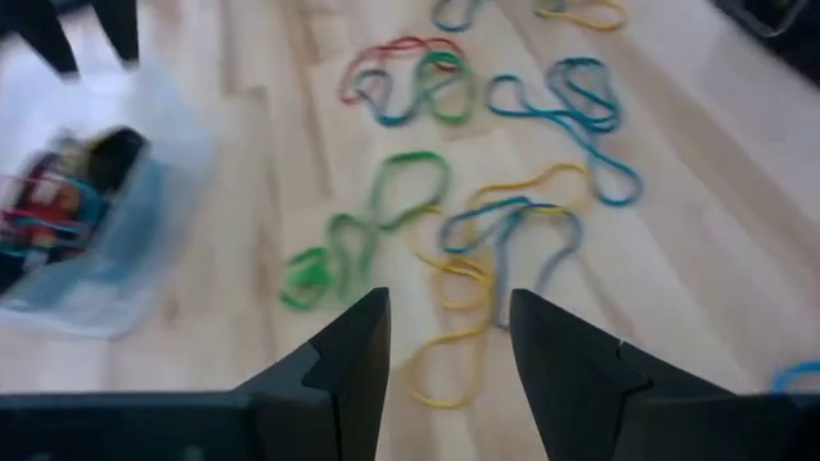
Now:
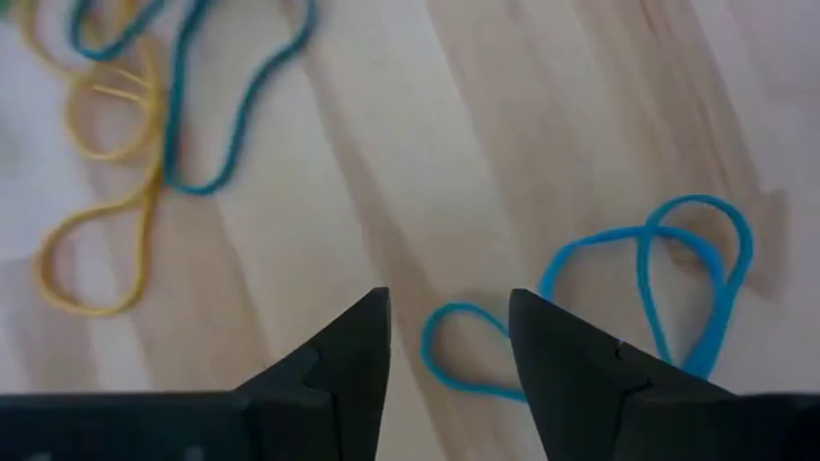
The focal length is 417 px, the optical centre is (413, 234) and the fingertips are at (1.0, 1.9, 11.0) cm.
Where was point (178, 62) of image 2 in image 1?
[501, 253]
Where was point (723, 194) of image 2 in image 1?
out of view
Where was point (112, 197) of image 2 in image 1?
[455, 331]
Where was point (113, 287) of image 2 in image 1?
[453, 390]
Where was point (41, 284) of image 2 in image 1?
[406, 383]
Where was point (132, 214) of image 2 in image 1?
[468, 342]
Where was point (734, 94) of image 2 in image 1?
out of view
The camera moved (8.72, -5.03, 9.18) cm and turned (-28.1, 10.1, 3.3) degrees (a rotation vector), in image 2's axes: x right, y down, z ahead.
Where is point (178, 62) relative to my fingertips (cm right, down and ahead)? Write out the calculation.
Same point in image 1: (501, 253)
Lens distortion: small
Without the rotation = (501, 253) rotated by (28.1, -10.1, -3.3) degrees = (425, 33)
Disparity in x = 425 - 178 = 247 px
Pixels from centre = 425 - 413 = 12 px
Depth = (focal length · move right - pixels from centre · move ahead) / disparity = (417 · 8.72 - 12 · 9.18) / 247 = (3636.24 - 110.16) / 247 = 3526.08 / 247 = 14.3 cm
Right of the camera ≈ -8.2 cm
Down from the camera ≈ -6.0 cm
From the fingertips = (right, down, depth) - fingertips = (-8.2, -6.0, 14.3) - (1.0, 1.9, 11.0) = (-9.2, -7.9, 3.3) cm
Between the fingers? no
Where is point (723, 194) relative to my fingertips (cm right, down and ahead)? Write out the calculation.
Same point in image 1: out of view, so can't triangulate
Depth ≈ 13.0 cm
Right of the camera = (x - centre x) · depth / focal length = (723 - 413) · 13.0 / 417 = 9.7 cm
Down from the camera = (y - centre y) · depth / focal length = (194 - 234) · 13.0 / 417 = -1.2 cm
From the fingertips = (right, down, depth) - fingertips = (9.7, -1.2, 13.0) - (1.0, 1.9, 11.0) = (8.7, -3.1, 2.0) cm
Between the fingers? no
